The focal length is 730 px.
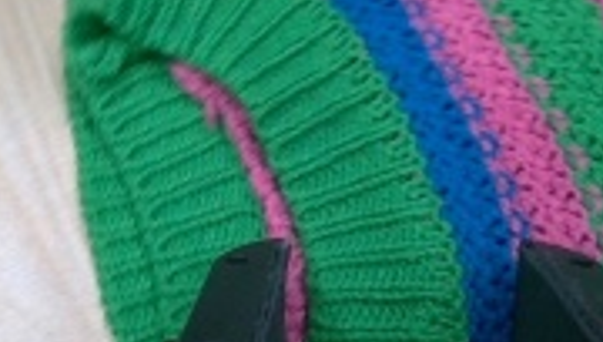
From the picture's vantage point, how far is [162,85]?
0.389 ft

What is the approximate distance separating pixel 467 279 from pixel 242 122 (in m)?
0.04

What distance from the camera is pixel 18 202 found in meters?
0.13

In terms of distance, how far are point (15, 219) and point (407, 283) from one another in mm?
71

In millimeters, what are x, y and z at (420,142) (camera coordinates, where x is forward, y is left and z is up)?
(101, -16, 4)

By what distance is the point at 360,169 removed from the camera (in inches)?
3.96

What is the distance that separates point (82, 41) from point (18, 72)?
2.0cm

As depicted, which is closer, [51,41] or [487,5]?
[487,5]

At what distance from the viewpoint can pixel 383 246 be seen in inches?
3.77

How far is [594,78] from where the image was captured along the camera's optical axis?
10.3cm

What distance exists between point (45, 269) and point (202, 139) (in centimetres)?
3.7

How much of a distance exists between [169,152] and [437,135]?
0.129 feet

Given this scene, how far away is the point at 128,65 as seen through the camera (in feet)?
0.40

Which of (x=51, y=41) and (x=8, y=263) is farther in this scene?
(x=51, y=41)

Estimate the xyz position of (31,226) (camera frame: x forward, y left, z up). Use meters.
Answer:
(0.126, 0.046, -0.010)

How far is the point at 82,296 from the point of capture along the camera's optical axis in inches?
4.68

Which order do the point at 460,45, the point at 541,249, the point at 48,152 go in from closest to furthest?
the point at 541,249, the point at 460,45, the point at 48,152

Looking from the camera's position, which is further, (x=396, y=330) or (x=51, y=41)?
(x=51, y=41)

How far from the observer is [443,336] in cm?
9.1

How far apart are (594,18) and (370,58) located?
0.03m

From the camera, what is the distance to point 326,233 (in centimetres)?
9.9

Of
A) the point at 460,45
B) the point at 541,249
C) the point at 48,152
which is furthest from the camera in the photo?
the point at 48,152

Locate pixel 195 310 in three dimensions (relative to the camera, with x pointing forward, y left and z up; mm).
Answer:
(76, 11, -15)
